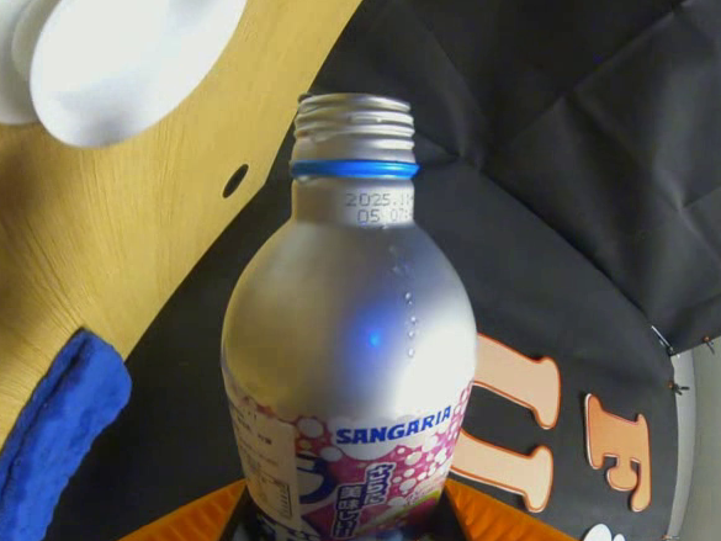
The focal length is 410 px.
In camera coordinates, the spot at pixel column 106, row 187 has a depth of 23 cm.
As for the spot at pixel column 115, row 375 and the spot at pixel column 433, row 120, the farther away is the spot at pixel column 433, row 120.
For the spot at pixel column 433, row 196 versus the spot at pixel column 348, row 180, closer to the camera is the spot at pixel column 348, row 180.
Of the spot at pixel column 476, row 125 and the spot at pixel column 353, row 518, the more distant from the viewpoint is the spot at pixel column 476, row 125.
